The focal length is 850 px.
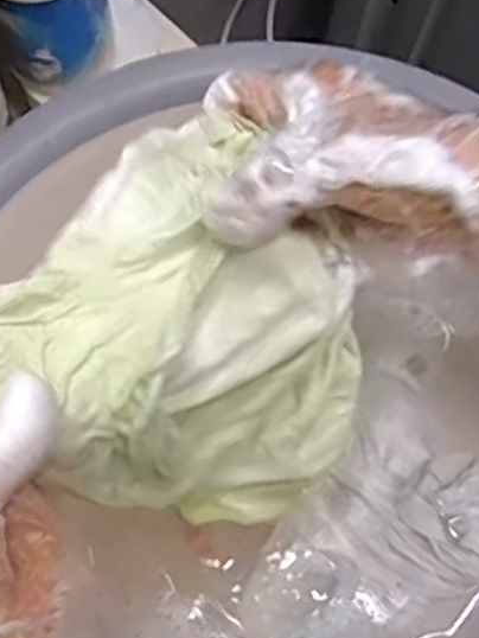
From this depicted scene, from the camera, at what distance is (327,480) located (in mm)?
473

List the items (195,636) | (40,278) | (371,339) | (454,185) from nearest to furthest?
(454,185) < (40,278) < (195,636) < (371,339)

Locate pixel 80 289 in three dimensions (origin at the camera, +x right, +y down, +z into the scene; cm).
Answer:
(-6.7, -1.2, 35.8)

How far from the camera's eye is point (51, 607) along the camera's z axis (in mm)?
294

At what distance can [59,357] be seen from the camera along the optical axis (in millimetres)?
345

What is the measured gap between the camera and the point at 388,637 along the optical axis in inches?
17.74

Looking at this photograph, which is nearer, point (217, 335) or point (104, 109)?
point (217, 335)

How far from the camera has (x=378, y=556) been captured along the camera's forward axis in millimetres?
461

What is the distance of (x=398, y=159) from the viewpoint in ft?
1.02

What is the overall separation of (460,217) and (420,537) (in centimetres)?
21.0

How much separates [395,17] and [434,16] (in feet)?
0.18

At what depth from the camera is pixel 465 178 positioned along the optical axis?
0.32 metres

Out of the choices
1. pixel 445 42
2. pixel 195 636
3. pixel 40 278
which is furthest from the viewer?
pixel 445 42

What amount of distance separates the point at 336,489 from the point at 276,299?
0.15 meters

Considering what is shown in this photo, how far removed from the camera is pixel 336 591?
17.93 inches

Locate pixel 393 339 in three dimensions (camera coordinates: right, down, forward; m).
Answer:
(0.090, 0.013, 0.503)

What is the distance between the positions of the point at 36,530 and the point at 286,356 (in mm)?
132

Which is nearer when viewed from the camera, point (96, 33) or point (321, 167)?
point (321, 167)

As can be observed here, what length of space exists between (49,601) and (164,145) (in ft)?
0.63

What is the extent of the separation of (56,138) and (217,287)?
120mm

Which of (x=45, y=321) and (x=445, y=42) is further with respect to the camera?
(x=445, y=42)

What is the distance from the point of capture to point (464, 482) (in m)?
0.48

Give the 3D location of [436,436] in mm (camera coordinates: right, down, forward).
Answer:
(113, 68, 483)
